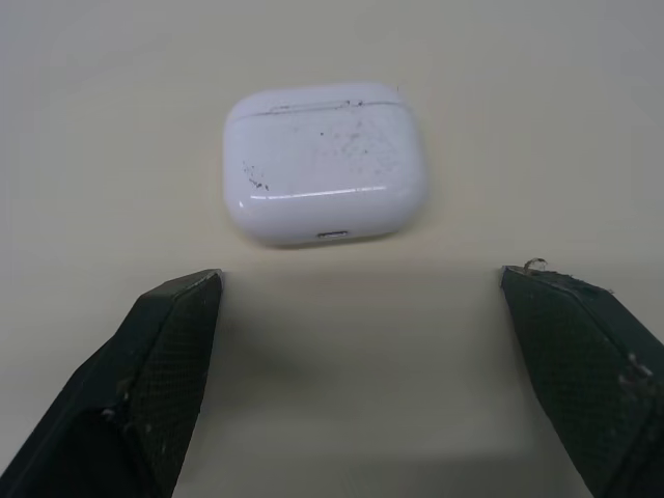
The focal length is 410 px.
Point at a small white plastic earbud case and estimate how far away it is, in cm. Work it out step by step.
Location: (324, 161)
Edges: (224, 172), (421, 154)
Span in the image = √((421 - 224)² + (172 - 154)²) = 198 px
Physical span ≈ 4.6 cm
Distance from the camera = focal length · physical span / span in the image = 410 · 4.6 / 198 = 9.5 cm
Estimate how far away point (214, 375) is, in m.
0.093
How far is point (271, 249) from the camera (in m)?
0.105
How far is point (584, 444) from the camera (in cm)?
6.9
